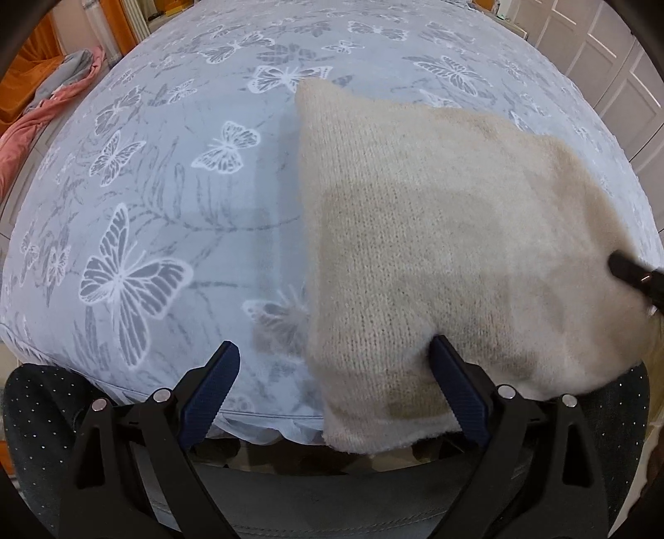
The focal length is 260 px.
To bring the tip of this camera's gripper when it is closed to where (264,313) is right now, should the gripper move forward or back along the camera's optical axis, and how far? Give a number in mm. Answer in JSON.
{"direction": "forward", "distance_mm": 40}

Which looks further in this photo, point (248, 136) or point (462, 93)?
point (462, 93)

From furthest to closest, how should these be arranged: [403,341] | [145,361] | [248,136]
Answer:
[248,136], [145,361], [403,341]

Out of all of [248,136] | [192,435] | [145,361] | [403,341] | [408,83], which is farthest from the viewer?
[408,83]

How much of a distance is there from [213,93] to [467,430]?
40.0cm

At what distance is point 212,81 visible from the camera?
0.878 ft

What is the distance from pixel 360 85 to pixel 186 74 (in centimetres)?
30.6

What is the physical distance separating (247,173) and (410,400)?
20.8cm

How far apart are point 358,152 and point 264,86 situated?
219 millimetres

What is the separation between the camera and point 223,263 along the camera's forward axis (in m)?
0.180

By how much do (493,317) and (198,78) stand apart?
46.7 cm

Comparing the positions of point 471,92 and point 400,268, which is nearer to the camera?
point 400,268

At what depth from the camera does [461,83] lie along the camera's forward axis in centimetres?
27.5

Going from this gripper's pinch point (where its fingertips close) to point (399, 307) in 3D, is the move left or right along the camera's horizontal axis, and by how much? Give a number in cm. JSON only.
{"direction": "right", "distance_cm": 3.1}

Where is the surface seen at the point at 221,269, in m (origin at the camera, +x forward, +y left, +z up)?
(0.179, 0.082, 0.000)

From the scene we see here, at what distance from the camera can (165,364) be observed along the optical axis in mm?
158

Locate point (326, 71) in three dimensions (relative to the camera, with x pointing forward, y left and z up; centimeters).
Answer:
(26.3, 0.6, 26.1)

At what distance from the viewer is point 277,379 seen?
0.160 meters

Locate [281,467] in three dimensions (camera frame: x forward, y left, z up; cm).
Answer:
(47.7, 12.1, -48.3)

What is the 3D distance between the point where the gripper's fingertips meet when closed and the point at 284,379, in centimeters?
5.8

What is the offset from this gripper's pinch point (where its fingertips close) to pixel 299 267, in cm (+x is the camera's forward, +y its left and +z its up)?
(5.1, 2.2, 3.6)

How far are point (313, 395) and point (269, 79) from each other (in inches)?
13.92

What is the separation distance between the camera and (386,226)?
0.401 feet

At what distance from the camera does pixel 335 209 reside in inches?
5.01

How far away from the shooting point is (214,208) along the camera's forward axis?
0.195 metres

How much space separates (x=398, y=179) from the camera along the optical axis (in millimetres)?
132

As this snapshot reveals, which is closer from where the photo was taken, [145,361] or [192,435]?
[192,435]
